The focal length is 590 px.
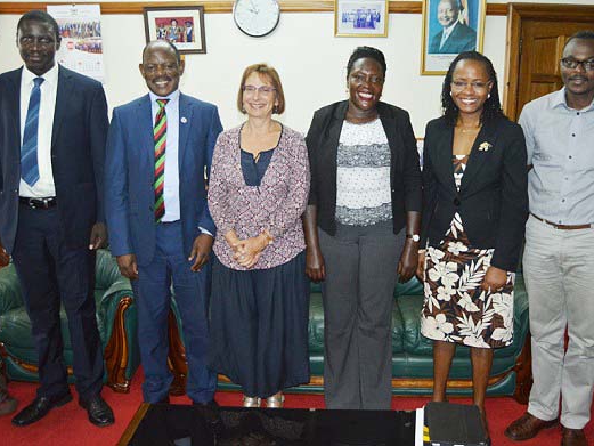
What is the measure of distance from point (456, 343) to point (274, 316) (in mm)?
752

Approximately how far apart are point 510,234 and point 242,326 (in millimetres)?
1085

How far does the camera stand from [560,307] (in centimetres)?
236

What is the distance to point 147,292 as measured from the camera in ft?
8.15

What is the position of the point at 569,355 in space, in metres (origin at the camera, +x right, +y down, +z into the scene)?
(1.12, 0.54, 2.41)

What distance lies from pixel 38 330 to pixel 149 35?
9.10 feet

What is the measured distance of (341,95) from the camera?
4.77 m

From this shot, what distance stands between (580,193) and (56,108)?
2091 mm

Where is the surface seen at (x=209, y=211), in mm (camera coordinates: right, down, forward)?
(-352, -46, 2385)

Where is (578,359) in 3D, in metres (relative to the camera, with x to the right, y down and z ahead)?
(1.14, 0.56, 2.38)

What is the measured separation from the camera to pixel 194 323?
2.52 metres

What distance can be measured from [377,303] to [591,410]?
4.35ft

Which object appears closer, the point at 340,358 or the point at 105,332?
the point at 340,358

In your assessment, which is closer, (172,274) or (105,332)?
(172,274)

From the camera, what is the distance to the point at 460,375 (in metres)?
2.84

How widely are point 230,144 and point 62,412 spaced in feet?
5.14

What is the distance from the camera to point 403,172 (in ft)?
7.50

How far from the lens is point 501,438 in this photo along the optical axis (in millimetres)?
2562

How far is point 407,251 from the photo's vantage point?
7.60ft

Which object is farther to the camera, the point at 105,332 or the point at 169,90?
the point at 105,332

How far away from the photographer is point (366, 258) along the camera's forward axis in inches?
90.5
